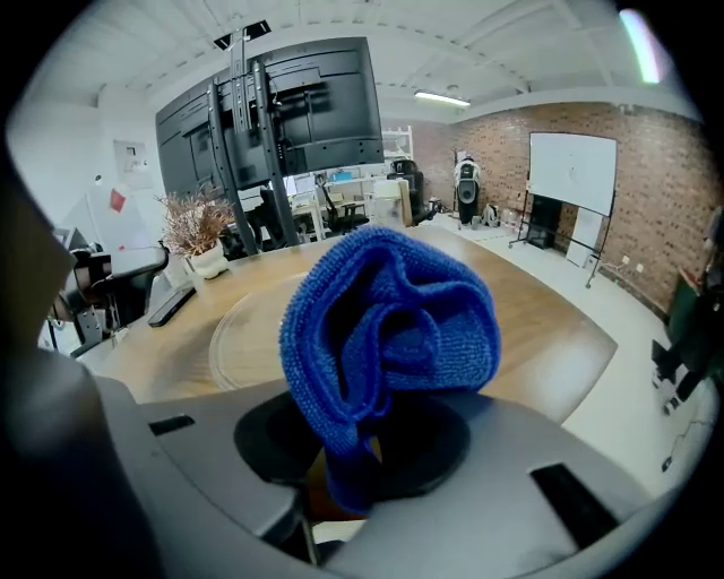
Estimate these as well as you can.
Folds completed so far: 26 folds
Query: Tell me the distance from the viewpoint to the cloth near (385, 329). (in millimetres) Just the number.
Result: 75
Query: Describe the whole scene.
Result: A gripper holds a bunched blue cloth above a wooden table, seen through a wide fisheye lens. Behind the table are a large dark screen on a stand, a potted plant with dry-looking branches, and some desks and chairs. A whiteboard stands in front of a brick wall on the right.
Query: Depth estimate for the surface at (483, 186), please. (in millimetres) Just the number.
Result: 2730
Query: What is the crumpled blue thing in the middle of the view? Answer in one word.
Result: Cloth
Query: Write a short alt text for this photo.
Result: A gripper holds a blue cloth over a wooden table in an office-like room.
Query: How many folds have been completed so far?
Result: 26 folds
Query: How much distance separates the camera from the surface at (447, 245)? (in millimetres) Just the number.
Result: 387
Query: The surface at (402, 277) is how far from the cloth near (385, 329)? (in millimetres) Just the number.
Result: 25
